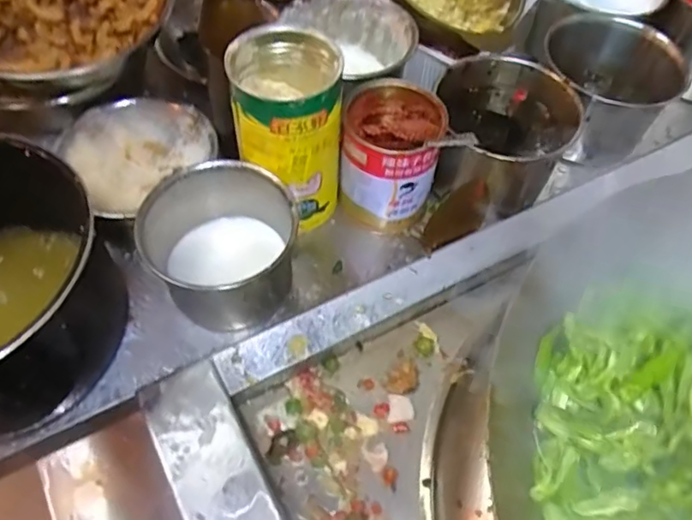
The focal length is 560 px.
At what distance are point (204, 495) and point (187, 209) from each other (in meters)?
0.260

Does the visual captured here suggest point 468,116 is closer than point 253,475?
No

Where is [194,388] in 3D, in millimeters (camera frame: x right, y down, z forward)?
(-134, 114, 500)

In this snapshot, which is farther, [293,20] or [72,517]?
[72,517]

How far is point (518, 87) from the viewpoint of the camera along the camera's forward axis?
2.075 feet

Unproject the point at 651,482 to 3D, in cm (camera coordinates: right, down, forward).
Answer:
(22.2, 16.2, 41.2)

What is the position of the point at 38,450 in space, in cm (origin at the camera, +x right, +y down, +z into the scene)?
(-27.2, 16.8, 49.6)

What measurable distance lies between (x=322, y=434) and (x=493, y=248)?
264 millimetres

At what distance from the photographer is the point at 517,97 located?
0.632 meters

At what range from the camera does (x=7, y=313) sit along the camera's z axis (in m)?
0.537

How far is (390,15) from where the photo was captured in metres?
0.648

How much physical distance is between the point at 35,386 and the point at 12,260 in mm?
175

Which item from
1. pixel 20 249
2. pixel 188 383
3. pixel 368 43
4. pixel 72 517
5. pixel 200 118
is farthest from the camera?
pixel 72 517

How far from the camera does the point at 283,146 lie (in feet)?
1.618

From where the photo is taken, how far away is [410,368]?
561 millimetres

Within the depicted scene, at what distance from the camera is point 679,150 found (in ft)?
2.273

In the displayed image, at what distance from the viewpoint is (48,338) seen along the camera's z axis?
1.343 feet

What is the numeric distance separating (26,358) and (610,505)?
1.404ft

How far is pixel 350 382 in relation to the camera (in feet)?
1.835

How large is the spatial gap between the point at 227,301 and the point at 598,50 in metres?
0.507

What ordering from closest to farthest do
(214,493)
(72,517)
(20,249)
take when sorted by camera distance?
(214,493), (20,249), (72,517)

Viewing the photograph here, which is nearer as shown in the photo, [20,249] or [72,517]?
[20,249]

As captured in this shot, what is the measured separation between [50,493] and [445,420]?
2.774 feet
